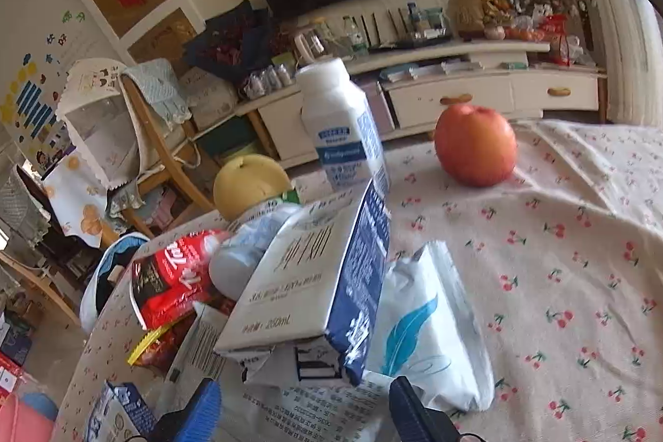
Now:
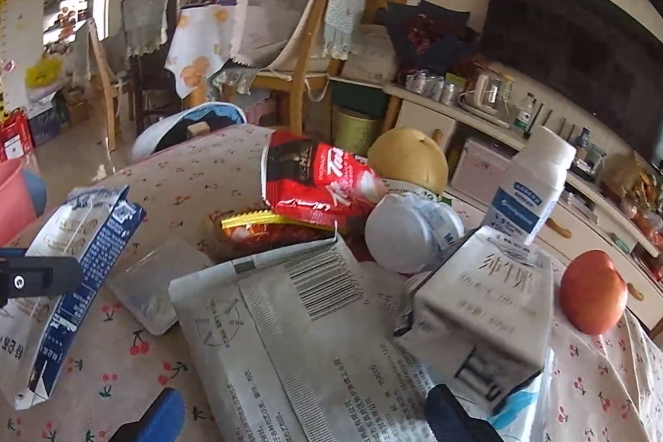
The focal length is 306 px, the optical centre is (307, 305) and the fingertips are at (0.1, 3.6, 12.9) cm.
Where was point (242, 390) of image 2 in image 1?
out of view
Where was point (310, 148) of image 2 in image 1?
[151, 264]
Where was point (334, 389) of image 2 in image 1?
[254, 414]
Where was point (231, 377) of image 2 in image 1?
out of view
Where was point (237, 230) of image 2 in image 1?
[143, 357]
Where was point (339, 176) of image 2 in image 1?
[184, 262]
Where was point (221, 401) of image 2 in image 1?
out of view
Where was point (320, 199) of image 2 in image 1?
[179, 293]
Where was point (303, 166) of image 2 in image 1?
[154, 281]
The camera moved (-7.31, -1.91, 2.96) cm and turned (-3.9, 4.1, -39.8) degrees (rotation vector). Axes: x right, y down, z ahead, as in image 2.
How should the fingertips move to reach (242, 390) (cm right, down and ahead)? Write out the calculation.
Match in image 1: out of view, so can't triangulate
Depth: about 11.7 cm
Right of the camera: about -2.6 cm
Down from the camera: about 3.4 cm
From the fingertips = (right, down, depth) - fingertips = (-2.6, 3.4, 11.7) - (0.1, 3.6, 12.9) = (-2.7, -0.2, -1.2) cm
Between the fingers? maybe
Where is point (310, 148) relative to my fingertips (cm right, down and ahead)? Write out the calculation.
Match in image 1: (151, 264)
Lens distortion: too large to triangulate
Depth: about 16.3 cm
Right of the camera: about 0.2 cm
Down from the camera: about -9.2 cm
From the fingertips = (right, down, depth) - fingertips = (0.2, -9.2, 16.3) - (0.1, 3.6, 12.9) = (0.1, -12.8, 3.4) cm
Between the fingers? no
